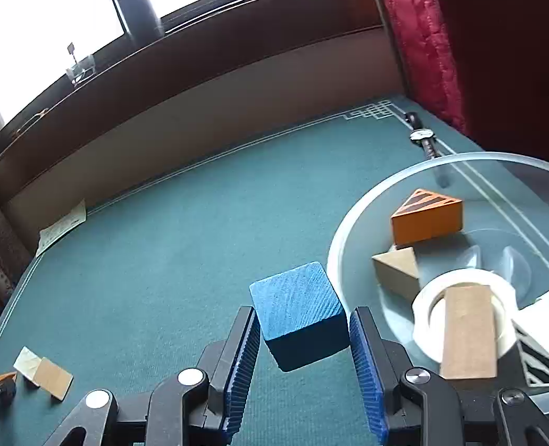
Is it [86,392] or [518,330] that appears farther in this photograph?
[86,392]

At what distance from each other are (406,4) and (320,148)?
9.45 inches

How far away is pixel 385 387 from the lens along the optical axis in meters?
0.069

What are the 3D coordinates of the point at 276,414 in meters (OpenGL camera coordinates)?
(-0.001, -0.116, -0.172)

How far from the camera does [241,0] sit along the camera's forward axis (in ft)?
1.582

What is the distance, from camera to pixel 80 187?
0.636m

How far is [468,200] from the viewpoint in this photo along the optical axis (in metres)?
0.250

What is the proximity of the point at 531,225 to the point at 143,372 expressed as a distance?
1.114ft

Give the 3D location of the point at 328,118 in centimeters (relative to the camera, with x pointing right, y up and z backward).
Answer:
(8.7, 17.2, -50.9)

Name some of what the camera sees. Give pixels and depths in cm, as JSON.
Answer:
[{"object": "blue cube", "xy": [298, 314], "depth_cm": 10.9}]

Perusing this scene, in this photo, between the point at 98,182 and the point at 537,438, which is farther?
the point at 98,182

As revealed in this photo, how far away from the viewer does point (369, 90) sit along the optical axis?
1.777 ft

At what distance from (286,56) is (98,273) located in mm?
460

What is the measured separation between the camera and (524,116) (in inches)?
11.96

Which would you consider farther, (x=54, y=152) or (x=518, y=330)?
(x=54, y=152)

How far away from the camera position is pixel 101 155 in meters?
0.603

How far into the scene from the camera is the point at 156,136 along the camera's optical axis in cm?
58.8

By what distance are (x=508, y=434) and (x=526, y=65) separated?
16.32 inches
